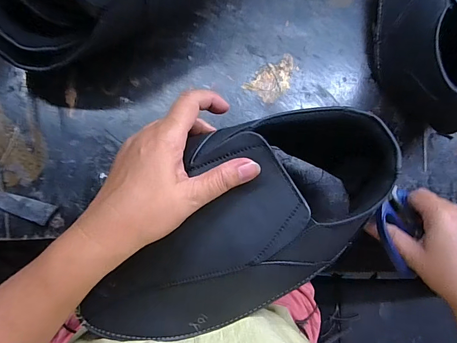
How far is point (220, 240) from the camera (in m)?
0.27
